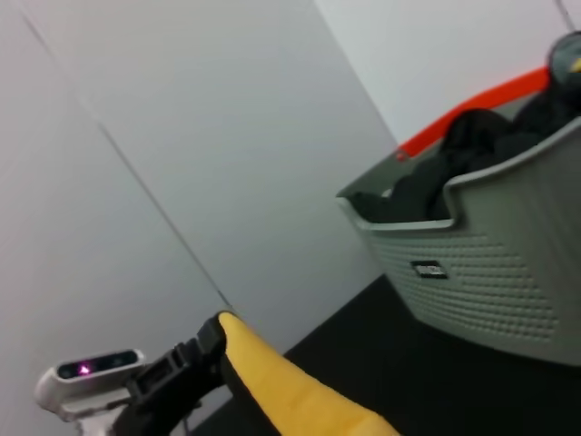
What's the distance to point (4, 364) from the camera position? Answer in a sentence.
Point (4, 364) appears at a camera distance of 75.3 centimeters.
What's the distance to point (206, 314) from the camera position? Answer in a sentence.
Point (206, 314) appears at a camera distance of 84.2 centimeters.
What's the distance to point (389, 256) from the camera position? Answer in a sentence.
Point (389, 256) appears at a camera distance of 61.0 centimeters.
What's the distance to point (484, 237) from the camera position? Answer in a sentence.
Point (484, 237) appears at a camera distance of 42.5 centimeters.
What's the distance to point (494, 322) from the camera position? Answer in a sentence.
Point (494, 322) appears at a camera distance of 49.3 centimeters.
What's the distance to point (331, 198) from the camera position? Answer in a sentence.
Point (331, 198) appears at a camera distance of 91.5 centimeters.
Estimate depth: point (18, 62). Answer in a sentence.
From the lens, point (18, 62) is about 77.6 centimeters away.
